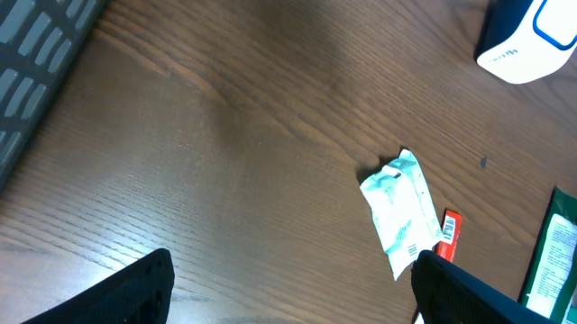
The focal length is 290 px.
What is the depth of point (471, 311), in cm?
6.7
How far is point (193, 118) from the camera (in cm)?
28.1
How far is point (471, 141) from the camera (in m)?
0.388
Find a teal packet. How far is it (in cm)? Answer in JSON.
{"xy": [547, 291], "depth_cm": 41.7}
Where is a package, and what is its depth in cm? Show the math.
Location: (395, 189)
Edge pixels: (374, 223), (432, 202)
Apparent size = sqrt((432 - 374)^2 + (223 - 202)^2) = 62 px
Physical size: about 7.3 cm
Depth = focal length * physical size / apparent size = 290 * 7.3 / 62 = 34.1 cm
